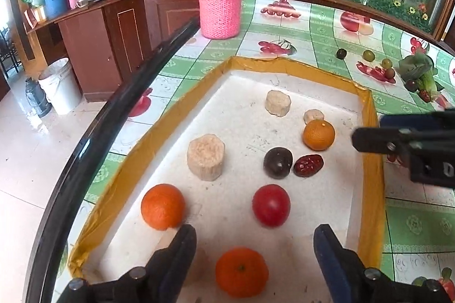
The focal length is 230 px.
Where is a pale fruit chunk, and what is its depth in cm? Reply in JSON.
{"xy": [205, 155], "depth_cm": 17.3}
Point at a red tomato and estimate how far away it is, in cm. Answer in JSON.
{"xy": [270, 203], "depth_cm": 16.2}
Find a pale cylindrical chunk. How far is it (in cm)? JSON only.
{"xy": [313, 114], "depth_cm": 23.8}
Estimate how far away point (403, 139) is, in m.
0.106
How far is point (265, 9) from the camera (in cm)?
44.3
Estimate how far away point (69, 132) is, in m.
1.162
